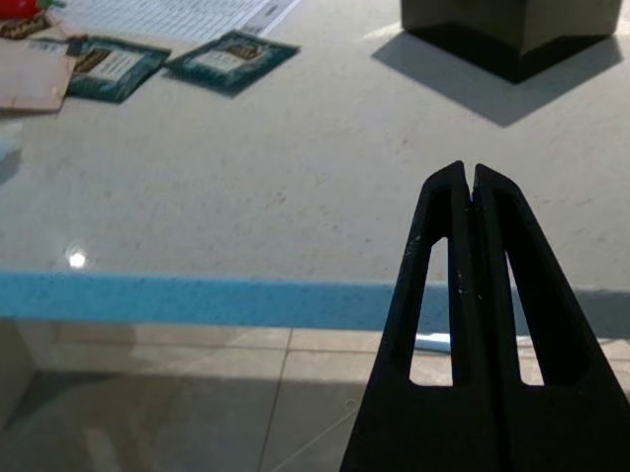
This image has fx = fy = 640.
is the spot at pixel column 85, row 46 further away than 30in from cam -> no
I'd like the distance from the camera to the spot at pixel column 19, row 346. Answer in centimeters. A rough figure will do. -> I'd say 150cm.
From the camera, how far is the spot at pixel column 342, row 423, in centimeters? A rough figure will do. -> Looks like 133cm.
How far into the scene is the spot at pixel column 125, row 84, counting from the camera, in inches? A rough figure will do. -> Somewhere near 19in.
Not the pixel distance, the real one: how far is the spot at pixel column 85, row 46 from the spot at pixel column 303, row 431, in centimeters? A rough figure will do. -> I get 98cm.
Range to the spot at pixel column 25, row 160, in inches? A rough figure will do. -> Around 17in.
